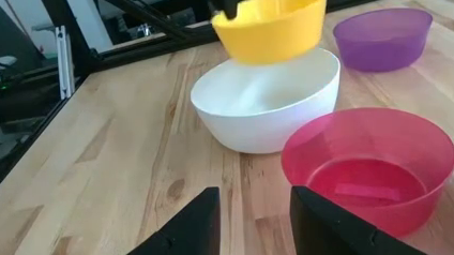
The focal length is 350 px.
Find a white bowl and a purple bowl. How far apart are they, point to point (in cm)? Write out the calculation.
White bowl: at (255, 101), depth ≈ 43.0 cm
Purple bowl: at (390, 53), depth ≈ 40.9 cm
Difference in the image plane ≈ 16.7 cm
Depth difference = 43.0 − 40.9 = 2.1 cm
Total distance = √(difference in the image plane² + depth difference²) = √(16.7² + 2.1²) = 16.8 cm
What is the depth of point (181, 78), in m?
0.584
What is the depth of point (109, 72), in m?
0.721
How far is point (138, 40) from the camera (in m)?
0.770
